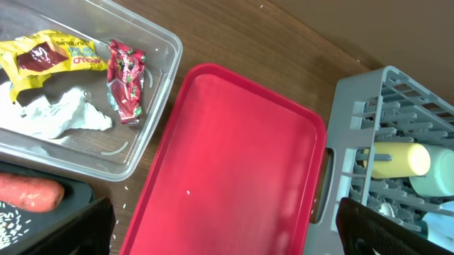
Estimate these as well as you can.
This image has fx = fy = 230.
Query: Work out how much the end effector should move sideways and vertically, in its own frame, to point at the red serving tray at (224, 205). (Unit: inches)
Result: Left by 0.2 in and down by 8.2 in.
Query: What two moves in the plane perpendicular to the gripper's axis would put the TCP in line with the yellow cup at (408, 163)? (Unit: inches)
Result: Right by 12.4 in and down by 6.2 in.
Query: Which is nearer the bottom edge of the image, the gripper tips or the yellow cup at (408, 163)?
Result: The gripper tips.
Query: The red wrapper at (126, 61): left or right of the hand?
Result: Left.
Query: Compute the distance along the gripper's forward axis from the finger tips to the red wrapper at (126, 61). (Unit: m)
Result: Around 0.269 m.
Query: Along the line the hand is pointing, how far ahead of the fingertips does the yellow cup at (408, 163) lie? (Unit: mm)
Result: Around 257 mm.
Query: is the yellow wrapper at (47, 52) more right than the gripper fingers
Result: Nope.
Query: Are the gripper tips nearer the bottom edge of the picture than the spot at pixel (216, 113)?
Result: Yep.
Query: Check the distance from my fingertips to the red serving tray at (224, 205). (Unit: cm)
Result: Around 29.8 cm.
